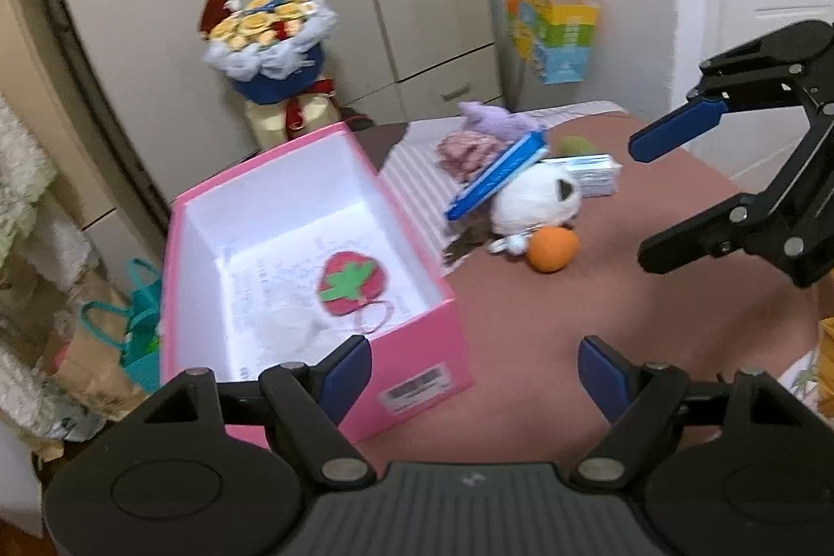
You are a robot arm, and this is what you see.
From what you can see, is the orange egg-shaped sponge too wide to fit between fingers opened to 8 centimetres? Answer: nope
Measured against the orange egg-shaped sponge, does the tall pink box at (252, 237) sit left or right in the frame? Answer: left
